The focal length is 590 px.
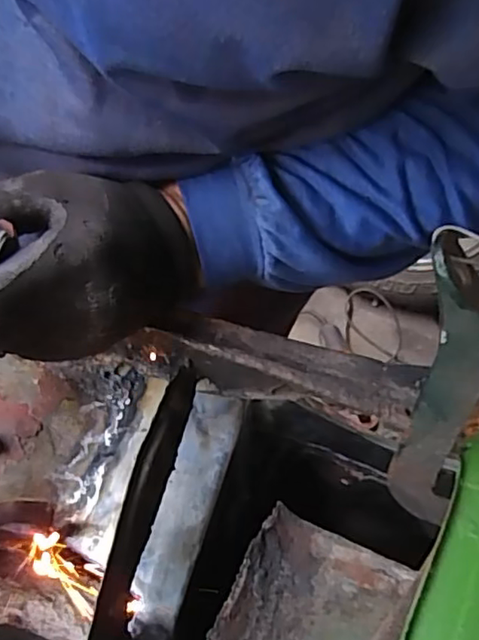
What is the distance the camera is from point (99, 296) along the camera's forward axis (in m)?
0.27

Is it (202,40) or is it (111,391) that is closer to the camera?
(202,40)

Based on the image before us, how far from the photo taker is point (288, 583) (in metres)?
0.36

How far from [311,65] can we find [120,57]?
0.08 m

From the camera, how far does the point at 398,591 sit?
37.5 centimetres

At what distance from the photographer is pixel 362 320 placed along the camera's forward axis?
165.2cm

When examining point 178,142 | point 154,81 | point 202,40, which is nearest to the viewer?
point 202,40

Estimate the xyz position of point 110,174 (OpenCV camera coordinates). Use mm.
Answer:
(-73, -78, 322)

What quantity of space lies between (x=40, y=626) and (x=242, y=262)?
277 millimetres

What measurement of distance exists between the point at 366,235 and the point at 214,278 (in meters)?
0.09

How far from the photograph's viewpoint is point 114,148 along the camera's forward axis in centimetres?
30.6

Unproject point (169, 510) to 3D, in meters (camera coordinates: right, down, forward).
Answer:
(-0.044, 0.116, 0.344)

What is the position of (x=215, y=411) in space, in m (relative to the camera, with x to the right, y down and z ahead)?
(-0.019, 0.063, 0.393)

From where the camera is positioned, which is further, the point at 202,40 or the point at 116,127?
the point at 116,127

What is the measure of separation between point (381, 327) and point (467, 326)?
1.41m

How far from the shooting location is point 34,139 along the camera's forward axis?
1.007ft

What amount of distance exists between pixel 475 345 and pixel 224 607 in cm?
19.9

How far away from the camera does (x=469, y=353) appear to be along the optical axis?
0.27 m

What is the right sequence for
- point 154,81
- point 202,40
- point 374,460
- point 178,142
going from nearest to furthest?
1. point 202,40
2. point 154,81
3. point 178,142
4. point 374,460

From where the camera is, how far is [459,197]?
341mm

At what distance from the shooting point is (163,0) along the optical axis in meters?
0.21

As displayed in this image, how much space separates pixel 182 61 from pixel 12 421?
8.68 inches

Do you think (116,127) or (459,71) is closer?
(459,71)
